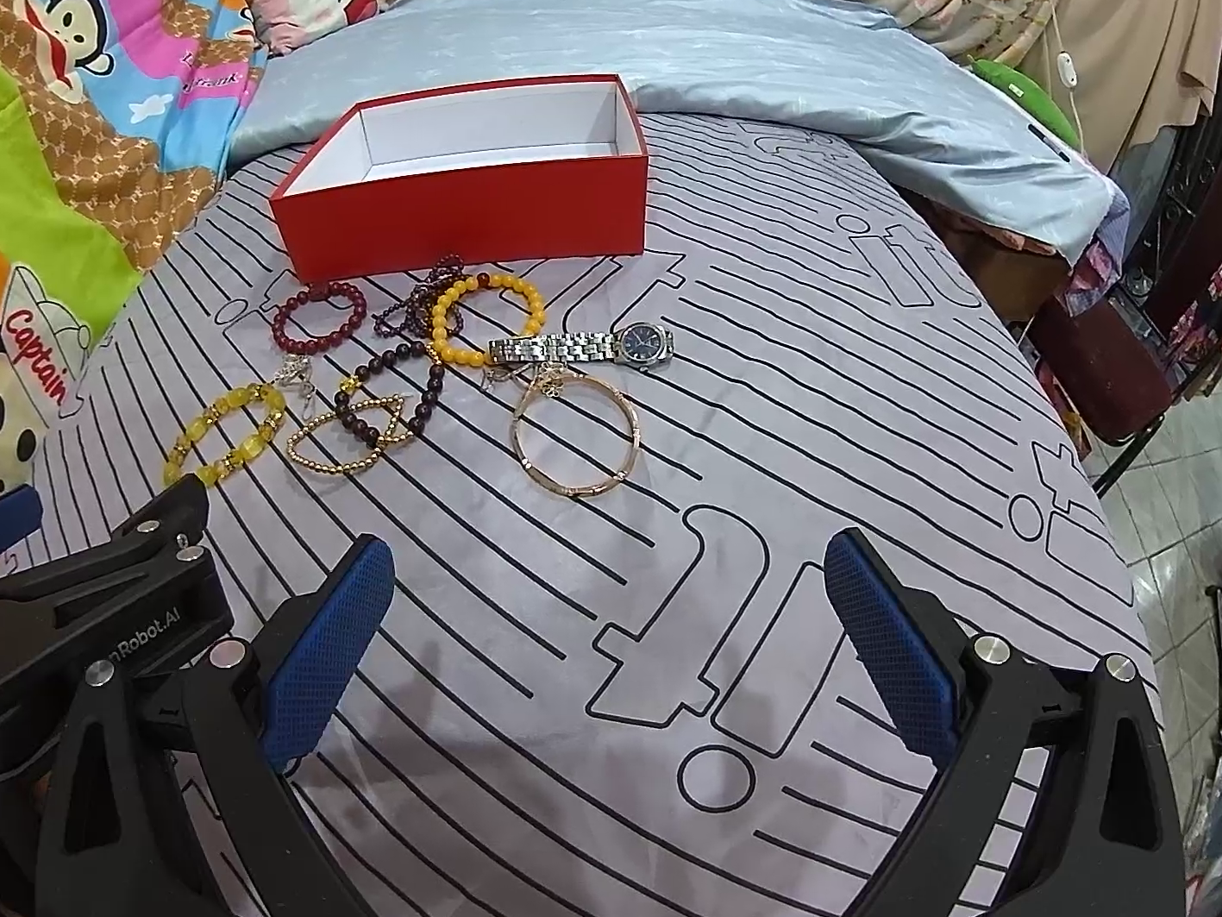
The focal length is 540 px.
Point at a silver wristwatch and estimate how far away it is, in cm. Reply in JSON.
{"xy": [638, 346], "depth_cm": 26.3}
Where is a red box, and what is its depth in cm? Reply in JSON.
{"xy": [504, 171], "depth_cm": 26.7}
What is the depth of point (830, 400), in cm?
24.6
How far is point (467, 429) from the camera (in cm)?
23.9
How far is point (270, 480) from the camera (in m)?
0.216
